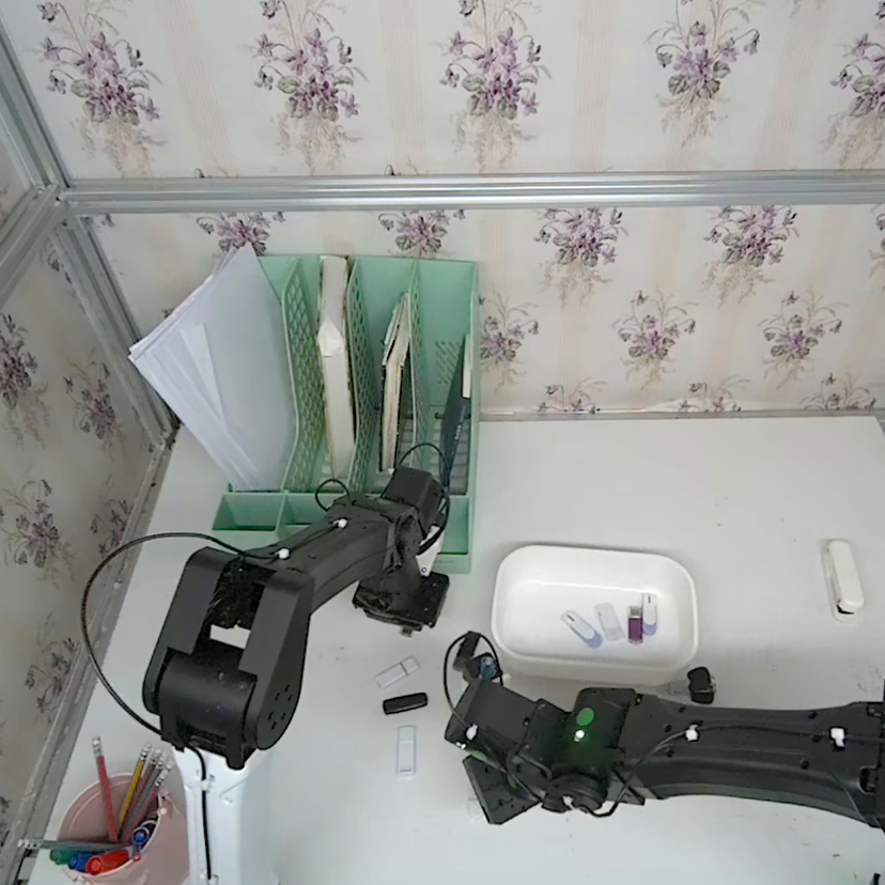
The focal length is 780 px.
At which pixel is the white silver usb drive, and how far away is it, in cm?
(359, 722), 91.3 cm
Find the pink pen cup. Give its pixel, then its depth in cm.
(126, 836), 77.5 cm
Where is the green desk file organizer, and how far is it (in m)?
(376, 369), 1.001 m
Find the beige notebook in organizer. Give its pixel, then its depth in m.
(398, 342), 1.020 m
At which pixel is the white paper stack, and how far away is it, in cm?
(223, 359), 96.6 cm
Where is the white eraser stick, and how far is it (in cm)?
(845, 585), 100.5 cm
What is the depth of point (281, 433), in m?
1.08
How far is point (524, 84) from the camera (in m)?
0.90
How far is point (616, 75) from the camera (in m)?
0.89
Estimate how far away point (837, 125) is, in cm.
94.2
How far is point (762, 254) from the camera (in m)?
1.08
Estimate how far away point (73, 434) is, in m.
1.03
